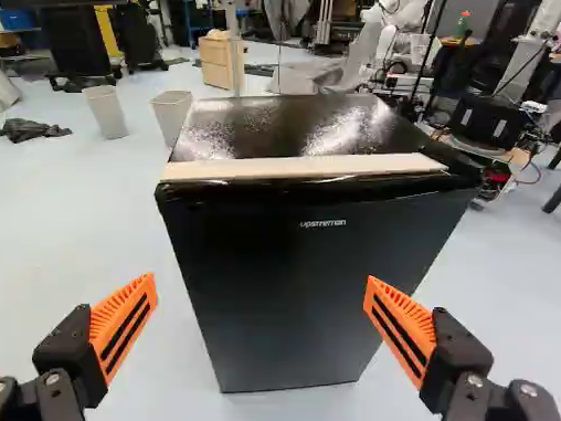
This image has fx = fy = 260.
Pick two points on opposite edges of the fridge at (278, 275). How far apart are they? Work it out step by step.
Physical size ≈ 92.7 cm
Endpoints: (219, 390), (373, 95)
Apparent size = √((373 − 219)² + (390 − 95)²) = 333 px
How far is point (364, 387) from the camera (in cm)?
84.8
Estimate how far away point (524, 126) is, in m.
1.21
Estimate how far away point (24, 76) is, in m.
4.27
